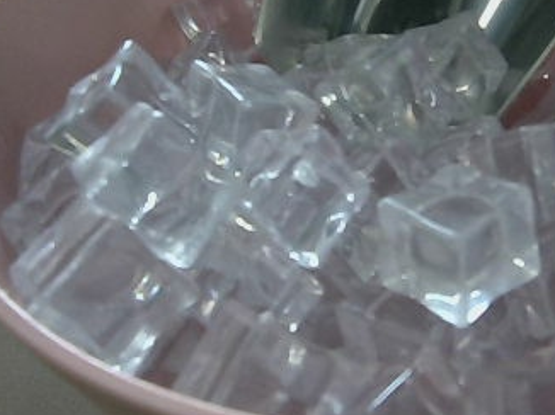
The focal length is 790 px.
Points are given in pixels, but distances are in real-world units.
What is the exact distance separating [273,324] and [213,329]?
0.011 meters

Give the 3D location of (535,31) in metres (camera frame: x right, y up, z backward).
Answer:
(0.065, 0.045, -0.195)

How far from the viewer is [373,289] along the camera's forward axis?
157 millimetres

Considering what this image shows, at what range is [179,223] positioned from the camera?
0.168 metres

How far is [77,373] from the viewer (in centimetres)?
11.8

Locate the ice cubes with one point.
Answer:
(436, 244)

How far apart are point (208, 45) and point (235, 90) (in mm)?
38

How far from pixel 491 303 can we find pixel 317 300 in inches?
1.32

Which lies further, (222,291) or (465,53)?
(465,53)

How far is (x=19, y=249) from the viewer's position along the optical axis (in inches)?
6.37

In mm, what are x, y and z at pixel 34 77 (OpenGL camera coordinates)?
(-60, 32, -199)

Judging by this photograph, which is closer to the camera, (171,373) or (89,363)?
(89,363)

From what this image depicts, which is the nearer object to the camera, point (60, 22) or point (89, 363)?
point (89, 363)

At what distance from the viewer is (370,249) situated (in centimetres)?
16.2

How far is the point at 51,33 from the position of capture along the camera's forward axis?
205 mm

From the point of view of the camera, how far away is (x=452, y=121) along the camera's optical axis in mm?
185

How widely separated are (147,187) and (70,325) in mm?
42

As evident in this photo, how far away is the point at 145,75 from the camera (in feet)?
0.695
